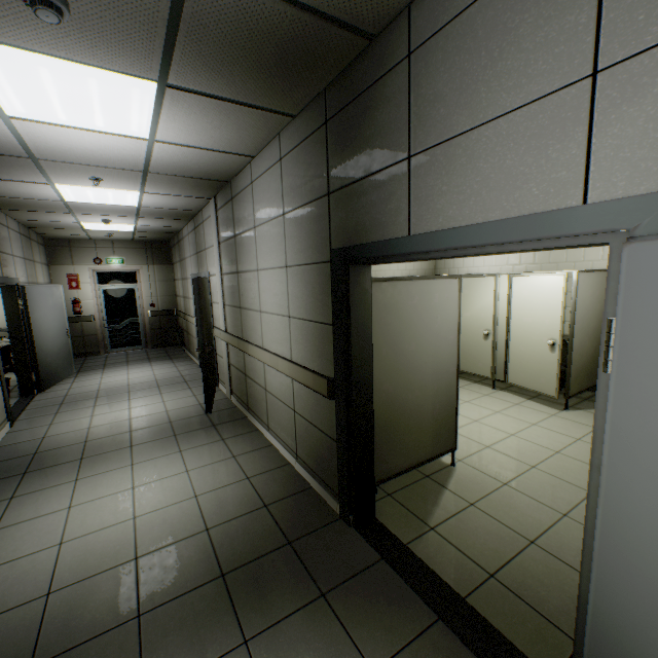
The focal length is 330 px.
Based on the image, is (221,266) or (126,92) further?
(221,266)

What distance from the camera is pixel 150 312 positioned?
1018 centimetres

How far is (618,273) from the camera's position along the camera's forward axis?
3.46 feet

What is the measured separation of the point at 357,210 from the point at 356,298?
598 millimetres

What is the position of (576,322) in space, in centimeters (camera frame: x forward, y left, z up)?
(455, -342, 9)

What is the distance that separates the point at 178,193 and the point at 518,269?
19.8 feet

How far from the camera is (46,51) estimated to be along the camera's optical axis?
1.84 metres

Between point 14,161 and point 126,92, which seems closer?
point 126,92

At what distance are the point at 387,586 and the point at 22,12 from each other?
12.2 ft

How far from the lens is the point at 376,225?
2.02 meters

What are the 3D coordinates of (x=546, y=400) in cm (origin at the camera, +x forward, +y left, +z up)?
(509, -336, -110)

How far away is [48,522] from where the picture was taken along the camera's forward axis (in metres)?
2.81

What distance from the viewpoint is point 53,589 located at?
7.18 ft

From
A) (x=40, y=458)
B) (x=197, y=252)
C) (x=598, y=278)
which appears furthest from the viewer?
(x=197, y=252)

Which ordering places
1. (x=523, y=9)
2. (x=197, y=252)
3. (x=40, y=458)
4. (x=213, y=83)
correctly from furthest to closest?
1. (x=197, y=252)
2. (x=40, y=458)
3. (x=213, y=83)
4. (x=523, y=9)

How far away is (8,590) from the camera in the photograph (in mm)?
2193

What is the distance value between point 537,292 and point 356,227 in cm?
386

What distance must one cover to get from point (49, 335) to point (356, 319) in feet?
23.8

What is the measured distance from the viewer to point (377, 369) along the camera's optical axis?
2740mm

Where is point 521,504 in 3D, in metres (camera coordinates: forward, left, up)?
(2.84, -1.66, -1.51)

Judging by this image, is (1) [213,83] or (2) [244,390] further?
(2) [244,390]

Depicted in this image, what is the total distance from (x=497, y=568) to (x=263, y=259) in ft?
11.0

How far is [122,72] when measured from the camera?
207 cm
